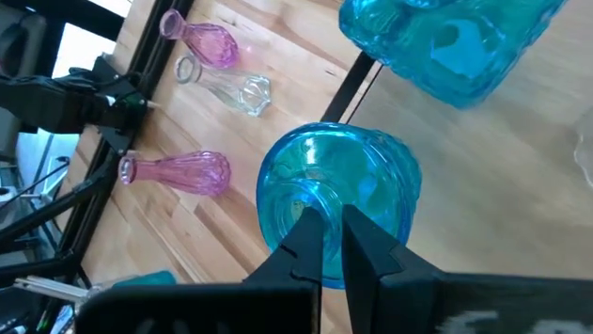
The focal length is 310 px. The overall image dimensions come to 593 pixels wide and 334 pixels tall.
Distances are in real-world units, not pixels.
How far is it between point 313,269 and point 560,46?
188mm

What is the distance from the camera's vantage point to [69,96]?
0.472 m

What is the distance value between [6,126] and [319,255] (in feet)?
3.382

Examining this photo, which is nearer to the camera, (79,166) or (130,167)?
(130,167)

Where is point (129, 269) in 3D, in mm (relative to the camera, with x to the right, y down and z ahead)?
(-324, 198, 590)

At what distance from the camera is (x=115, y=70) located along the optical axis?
61.8 cm

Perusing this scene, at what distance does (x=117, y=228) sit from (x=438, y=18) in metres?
0.682

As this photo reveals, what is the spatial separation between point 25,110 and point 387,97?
0.530m

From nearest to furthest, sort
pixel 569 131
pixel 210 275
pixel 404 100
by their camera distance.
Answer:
pixel 569 131
pixel 404 100
pixel 210 275

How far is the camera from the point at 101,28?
0.824 metres

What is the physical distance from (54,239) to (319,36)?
740 millimetres

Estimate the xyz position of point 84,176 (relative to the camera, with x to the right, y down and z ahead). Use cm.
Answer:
(-48.2, 2.1, 69.2)

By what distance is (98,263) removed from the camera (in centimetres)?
64.7

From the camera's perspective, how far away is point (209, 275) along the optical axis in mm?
482

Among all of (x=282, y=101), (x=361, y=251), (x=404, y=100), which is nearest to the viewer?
(x=361, y=251)

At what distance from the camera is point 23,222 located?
0.548 meters

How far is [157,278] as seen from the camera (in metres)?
0.505

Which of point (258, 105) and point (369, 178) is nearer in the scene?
point (369, 178)

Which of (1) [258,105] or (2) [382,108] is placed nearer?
(2) [382,108]

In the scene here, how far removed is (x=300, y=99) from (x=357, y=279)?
0.359m

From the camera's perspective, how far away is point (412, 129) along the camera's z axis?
196 mm

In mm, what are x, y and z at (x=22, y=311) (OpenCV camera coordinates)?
(-677, 357, 756)

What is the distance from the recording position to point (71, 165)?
2.374ft
